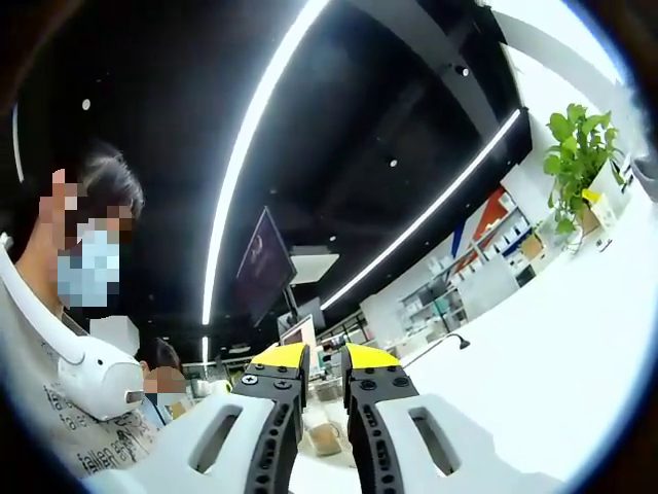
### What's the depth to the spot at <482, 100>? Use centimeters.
214.0 cm

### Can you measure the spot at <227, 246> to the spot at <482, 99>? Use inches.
185.8 in

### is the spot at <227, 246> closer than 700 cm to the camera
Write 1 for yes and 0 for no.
1

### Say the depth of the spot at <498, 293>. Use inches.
44.4 in

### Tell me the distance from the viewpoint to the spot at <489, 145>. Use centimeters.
263.4 cm

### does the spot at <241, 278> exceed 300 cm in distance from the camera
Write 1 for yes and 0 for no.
0

